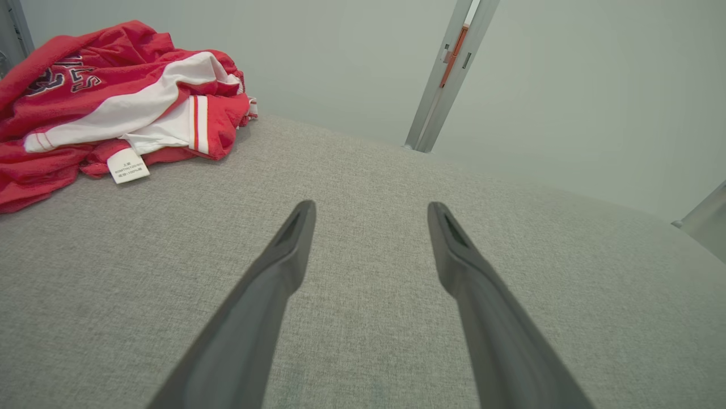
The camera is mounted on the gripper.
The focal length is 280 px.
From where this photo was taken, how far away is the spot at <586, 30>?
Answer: It's roughly 581 mm from the lens.
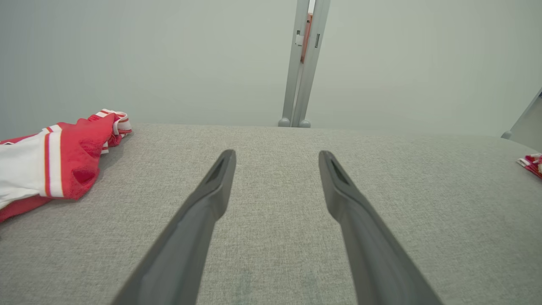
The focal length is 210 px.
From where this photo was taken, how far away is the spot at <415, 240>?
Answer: It's roughly 192 mm from the lens.
